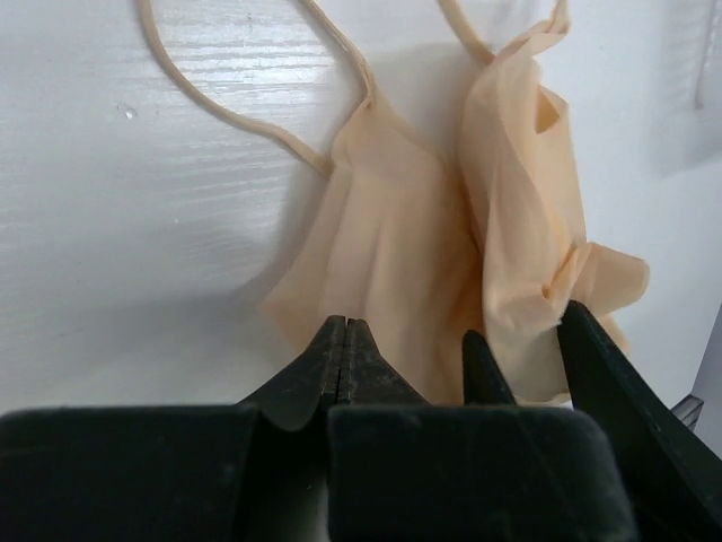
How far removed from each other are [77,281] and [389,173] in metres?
0.112

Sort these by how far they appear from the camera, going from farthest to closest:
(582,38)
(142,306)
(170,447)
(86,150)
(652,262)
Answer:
(652,262)
(582,38)
(142,306)
(86,150)
(170,447)

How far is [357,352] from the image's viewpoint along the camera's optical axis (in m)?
0.108

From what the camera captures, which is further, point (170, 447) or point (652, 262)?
point (652, 262)

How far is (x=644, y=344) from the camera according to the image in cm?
41.9

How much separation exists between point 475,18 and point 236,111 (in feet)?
0.360

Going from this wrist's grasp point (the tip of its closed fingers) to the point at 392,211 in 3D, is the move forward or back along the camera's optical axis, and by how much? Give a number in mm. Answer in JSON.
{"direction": "forward", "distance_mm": 23}

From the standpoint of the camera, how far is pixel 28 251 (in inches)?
4.74

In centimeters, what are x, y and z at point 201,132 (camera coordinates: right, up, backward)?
(-5.0, 4.5, -13.6)

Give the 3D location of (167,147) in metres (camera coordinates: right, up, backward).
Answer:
(-0.059, 0.039, -0.132)

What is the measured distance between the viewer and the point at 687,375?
0.548 meters

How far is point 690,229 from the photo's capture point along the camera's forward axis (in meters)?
0.390

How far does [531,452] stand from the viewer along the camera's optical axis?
0.032 meters

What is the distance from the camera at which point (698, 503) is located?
0.399 ft

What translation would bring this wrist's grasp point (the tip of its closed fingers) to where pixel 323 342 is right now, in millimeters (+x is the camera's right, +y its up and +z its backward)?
(-5, -1, 33)

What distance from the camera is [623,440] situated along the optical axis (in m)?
0.146

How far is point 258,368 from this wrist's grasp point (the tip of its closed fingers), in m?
0.050

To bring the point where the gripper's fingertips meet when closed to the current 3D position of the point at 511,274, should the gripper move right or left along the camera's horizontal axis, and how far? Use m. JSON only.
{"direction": "right", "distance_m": 0.059}

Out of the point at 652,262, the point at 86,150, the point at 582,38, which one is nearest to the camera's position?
the point at 86,150

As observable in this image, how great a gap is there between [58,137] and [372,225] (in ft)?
0.335

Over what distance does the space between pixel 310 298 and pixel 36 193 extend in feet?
0.300

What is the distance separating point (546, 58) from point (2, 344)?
0.803 ft

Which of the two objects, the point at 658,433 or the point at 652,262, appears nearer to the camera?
the point at 658,433

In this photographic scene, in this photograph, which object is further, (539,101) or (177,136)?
(539,101)

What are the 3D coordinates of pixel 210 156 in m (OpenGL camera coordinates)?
(-0.049, 0.038, -0.140)

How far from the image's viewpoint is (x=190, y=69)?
0.421 feet

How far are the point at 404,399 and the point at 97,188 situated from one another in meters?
0.106
